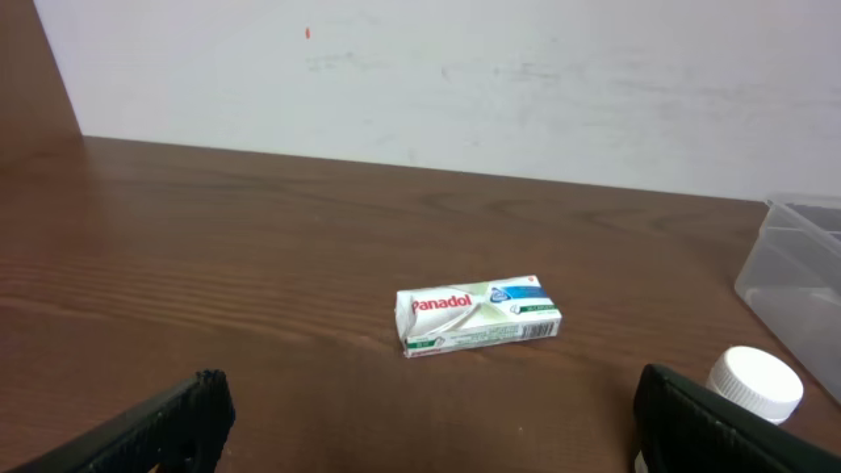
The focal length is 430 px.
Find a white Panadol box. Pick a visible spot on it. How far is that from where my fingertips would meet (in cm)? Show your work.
Where the fingertips would meet: at (419, 388), depth ≈ 9.5 cm
White Panadol box: at (463, 315), depth ≈ 31.8 cm
Forward = object depth - fingertip depth = 31.8 - 9.5 = 22.3 cm
Right of the fingertips ≈ 3.0 cm
Down from the fingertips ≈ 2.5 cm
Total distance = √(forward² + right² + down²) = √(22.3² + 3.0² + 2.5²) = 22.6 cm
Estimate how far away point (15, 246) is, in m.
0.400
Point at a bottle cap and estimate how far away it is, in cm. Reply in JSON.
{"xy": [754, 380], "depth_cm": 17.7}
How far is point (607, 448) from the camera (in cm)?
26.5
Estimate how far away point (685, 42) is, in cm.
49.7
